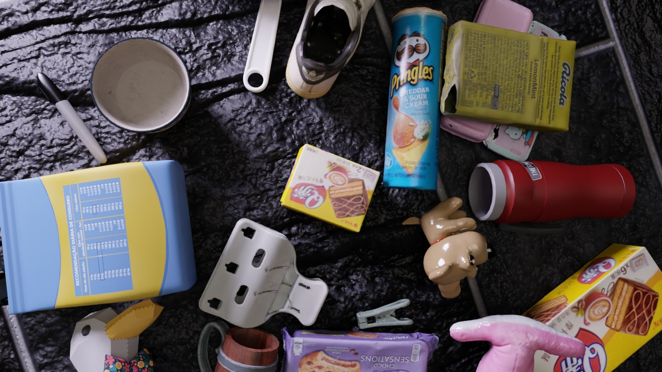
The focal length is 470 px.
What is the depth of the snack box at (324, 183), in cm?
61.5
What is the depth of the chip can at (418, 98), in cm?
62.5
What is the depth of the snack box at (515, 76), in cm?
61.2
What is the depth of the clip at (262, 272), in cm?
61.3
